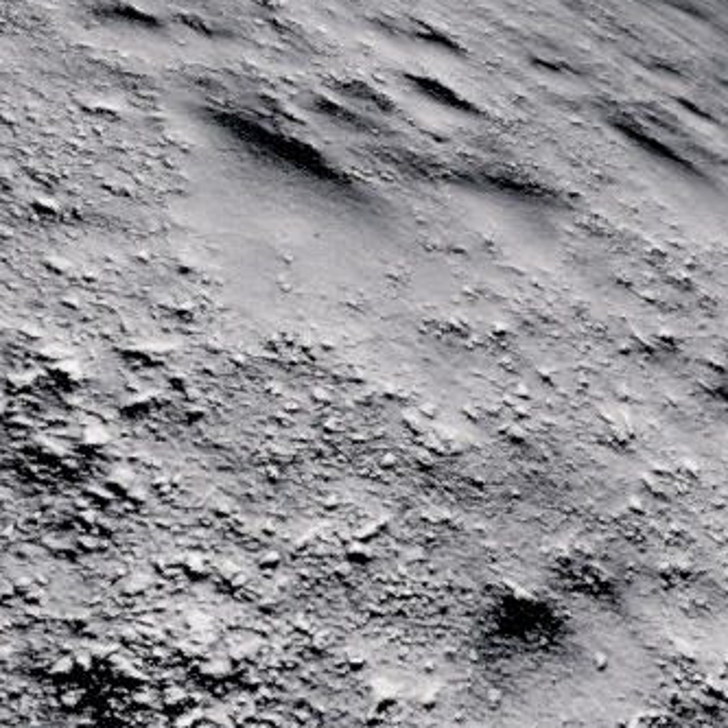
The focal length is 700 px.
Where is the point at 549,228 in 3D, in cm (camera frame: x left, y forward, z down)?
(-130, 465, -95)

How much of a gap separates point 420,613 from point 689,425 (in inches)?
82.7

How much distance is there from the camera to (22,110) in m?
3.49

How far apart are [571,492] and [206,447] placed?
1625 millimetres

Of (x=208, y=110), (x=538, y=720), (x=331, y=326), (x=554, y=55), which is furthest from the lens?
(x=554, y=55)

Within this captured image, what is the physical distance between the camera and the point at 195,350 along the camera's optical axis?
298cm

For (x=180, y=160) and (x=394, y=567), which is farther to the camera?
(x=180, y=160)

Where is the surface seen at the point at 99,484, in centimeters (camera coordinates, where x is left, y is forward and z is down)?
(85, 252, 37)

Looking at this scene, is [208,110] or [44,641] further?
[208,110]

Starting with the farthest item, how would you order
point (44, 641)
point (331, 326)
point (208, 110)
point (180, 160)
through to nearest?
point (208, 110) → point (180, 160) → point (331, 326) → point (44, 641)

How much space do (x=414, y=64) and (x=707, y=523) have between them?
410 cm

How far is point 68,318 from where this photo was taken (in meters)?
2.86

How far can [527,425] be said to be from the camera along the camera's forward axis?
339 cm

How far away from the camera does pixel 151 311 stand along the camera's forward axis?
3026 mm

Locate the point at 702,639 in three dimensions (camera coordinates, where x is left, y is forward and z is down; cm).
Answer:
(-144, 297, 114)

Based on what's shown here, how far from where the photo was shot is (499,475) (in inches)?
123

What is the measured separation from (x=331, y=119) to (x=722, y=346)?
9.98 feet

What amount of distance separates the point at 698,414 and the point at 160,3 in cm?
434

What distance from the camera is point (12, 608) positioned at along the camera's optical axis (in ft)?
7.32

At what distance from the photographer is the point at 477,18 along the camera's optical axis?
6.86 meters

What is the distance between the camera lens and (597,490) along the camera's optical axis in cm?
328

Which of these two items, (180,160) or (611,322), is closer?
(180,160)

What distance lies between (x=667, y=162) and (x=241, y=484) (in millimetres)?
5448
